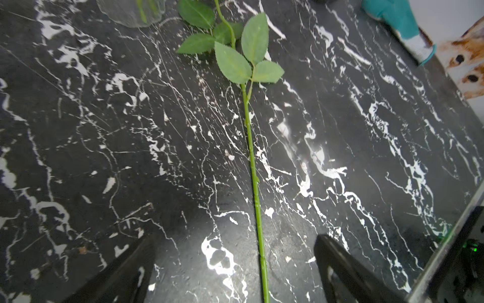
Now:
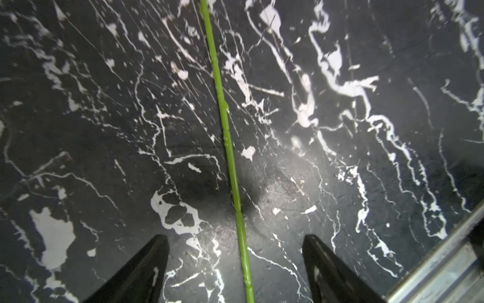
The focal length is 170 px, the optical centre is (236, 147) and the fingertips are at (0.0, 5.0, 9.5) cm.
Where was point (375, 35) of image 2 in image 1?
[341, 142]
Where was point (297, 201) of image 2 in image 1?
[302, 252]
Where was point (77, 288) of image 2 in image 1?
out of view
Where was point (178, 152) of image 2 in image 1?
[224, 208]
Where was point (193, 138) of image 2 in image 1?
[234, 199]
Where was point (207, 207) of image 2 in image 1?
[240, 253]
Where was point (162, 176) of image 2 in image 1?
[212, 225]
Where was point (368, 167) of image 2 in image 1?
[348, 228]
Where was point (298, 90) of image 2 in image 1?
[299, 172]
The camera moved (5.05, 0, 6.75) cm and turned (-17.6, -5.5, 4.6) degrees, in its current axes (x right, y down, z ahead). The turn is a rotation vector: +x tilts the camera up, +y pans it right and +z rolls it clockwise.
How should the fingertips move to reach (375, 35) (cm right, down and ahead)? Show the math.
Same point in image 1: (341, 142)
Lens distortion: small, but non-square pixels can throw off triangulation
Depth ≈ 14.5 cm
Right of the camera ≈ 11.9 cm
Down from the camera ≈ -9.0 cm
From the fingertips = (right, down, depth) - fingertips = (11.9, -9.0, 14.5) - (0.0, 5.0, 9.5) = (11.9, -14.0, 5.0) cm
Would the fingertips close on that exact spot? no
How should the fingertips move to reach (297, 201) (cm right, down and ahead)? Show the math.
Same point in image 1: (302, 252)
Lens distortion: small
Without the rotation = (302, 252) rotated by (17.6, 5.5, -4.6) degrees = (318, 187)
Shift in x = 318 - 297 = 21 px
Pixels from centre = 318 - 236 = 82 px
Depth = (focal length * move right - pixels from centre * move ahead) / shift = (170 * 5.05 - 82 * 6.75) / 21 = (858.5 - 553.5) / 21 = 305 / 21 = 14.5 cm
Right of the camera ≈ 5.2 cm
Down from the camera ≈ 4.3 cm
From the fingertips = (right, down, depth) - fingertips = (5.2, 4.3, 14.5) - (0.0, 5.0, 9.5) = (5.2, -0.7, 5.0) cm
Would the fingertips close on that exact spot? no
